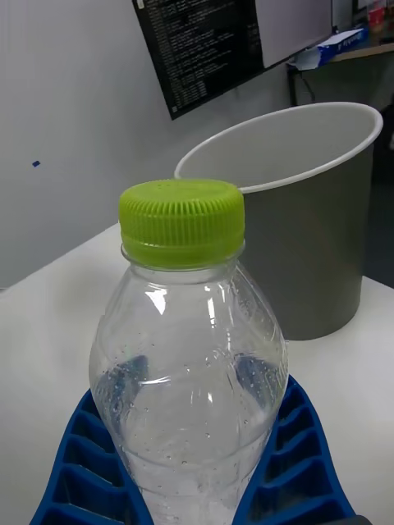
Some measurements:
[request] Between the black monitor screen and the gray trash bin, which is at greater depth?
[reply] black monitor screen
